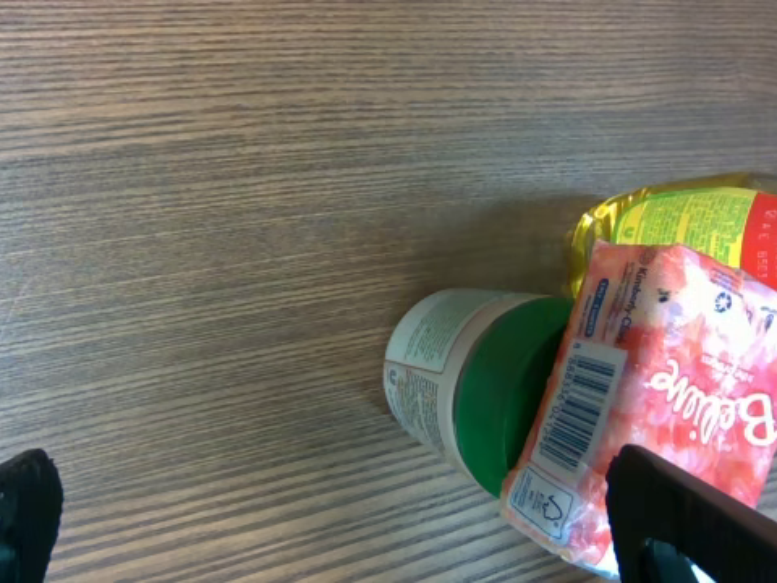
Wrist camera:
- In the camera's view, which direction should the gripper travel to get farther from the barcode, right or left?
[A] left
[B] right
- [A]
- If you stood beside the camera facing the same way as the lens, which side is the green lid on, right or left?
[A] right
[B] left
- [A]
